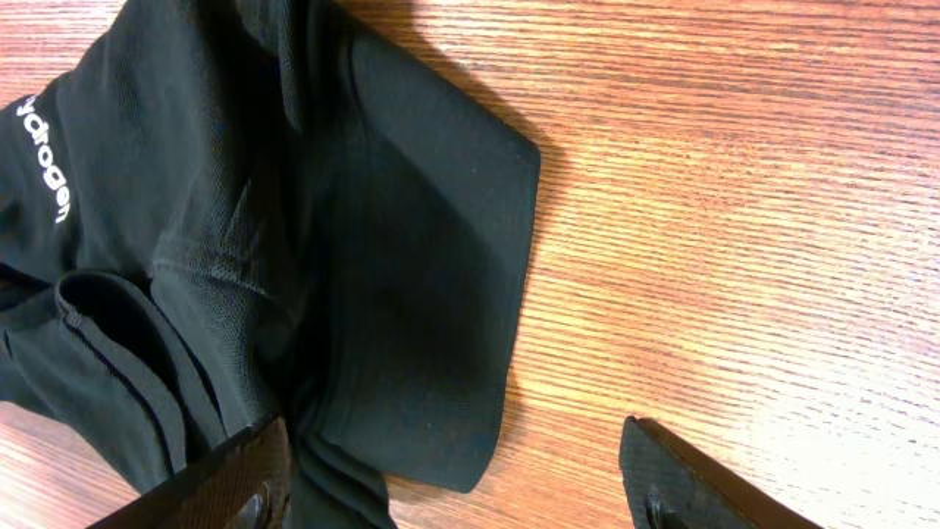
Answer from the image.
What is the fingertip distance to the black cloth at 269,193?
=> Approximately 0.096 metres
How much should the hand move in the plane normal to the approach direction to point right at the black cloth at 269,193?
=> 0.060 metres to the left; 0.030 metres up
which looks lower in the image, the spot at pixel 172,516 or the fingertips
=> The spot at pixel 172,516
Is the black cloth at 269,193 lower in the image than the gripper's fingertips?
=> No
